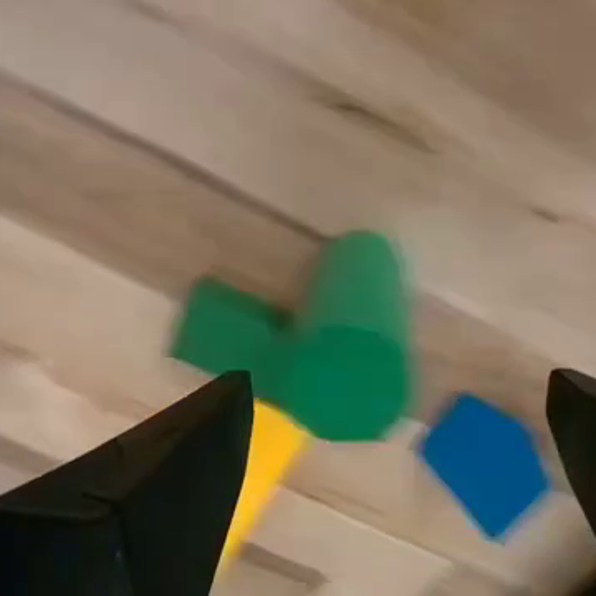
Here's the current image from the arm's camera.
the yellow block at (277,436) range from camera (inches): 7.1
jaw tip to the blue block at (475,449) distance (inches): 3.2
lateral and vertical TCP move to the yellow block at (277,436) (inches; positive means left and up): [1.5, -2.0]
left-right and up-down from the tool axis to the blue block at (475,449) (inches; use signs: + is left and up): [-1.1, -2.1]
